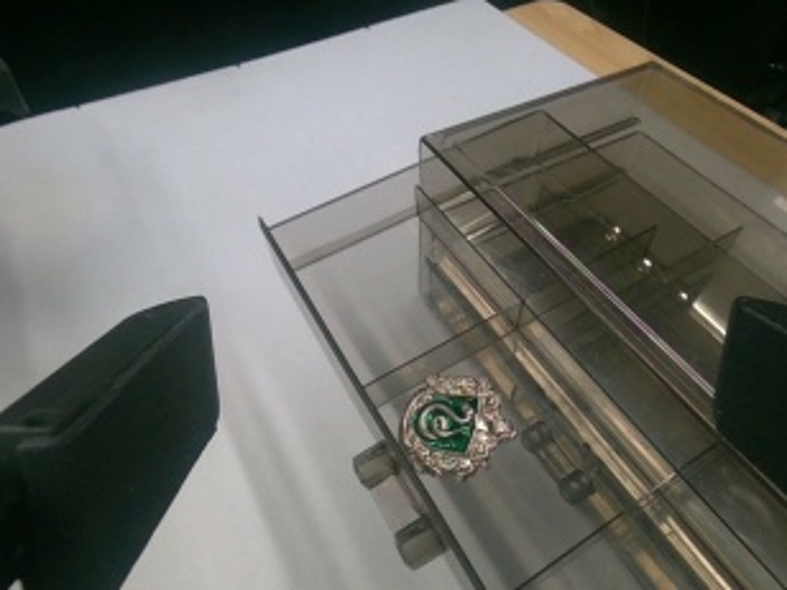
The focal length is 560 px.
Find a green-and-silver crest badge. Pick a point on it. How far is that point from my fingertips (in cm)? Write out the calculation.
Where the fingertips would meet: pixel (449, 315), depth ≈ 11.2 cm
Green-and-silver crest badge: pixel (453, 430), depth ≈ 17.5 cm
Ahead = object depth - fingertip depth = 17.5 - 11.2 = 6.3 cm
Right of the fingertips ≈ 0.6 cm
Down from the fingertips ≈ 4.0 cm
Total distance = √(ahead² + right² + down²) = √(6.3² + 0.6² + 4.0²) = 7.5 cm
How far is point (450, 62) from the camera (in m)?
0.48
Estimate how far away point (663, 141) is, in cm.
26.6
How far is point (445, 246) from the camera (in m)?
0.24
